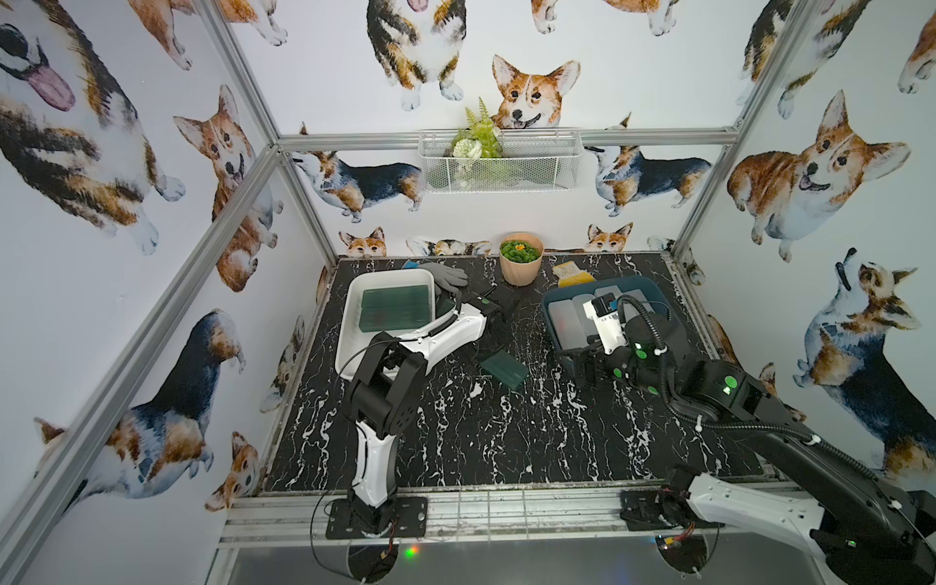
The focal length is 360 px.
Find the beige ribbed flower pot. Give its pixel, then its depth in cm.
(521, 253), 108.0 cm
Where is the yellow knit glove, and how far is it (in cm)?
(568, 273), 117.7 cm
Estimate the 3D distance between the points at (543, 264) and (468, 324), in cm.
63.8
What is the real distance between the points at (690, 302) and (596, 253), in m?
0.329
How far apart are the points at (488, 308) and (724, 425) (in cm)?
40.2
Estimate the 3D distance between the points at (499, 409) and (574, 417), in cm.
18.3
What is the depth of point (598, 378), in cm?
59.0
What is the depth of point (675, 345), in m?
0.464
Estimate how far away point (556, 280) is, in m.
1.173
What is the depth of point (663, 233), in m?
1.229
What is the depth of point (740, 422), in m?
0.438
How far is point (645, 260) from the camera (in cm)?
123.4
